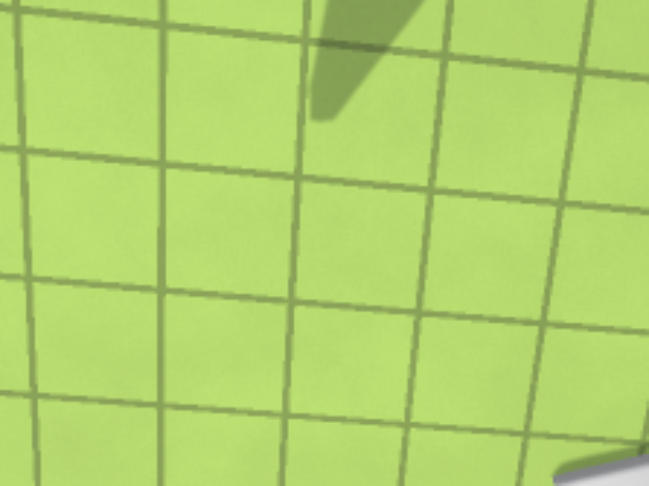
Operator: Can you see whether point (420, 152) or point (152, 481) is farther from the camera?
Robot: Point (152, 481) is further.
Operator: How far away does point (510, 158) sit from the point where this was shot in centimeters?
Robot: Depth: 18 cm.
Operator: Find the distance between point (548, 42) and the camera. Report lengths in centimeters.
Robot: It's 17 cm away.
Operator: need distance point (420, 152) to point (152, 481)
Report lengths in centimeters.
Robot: Roughly 11 cm.
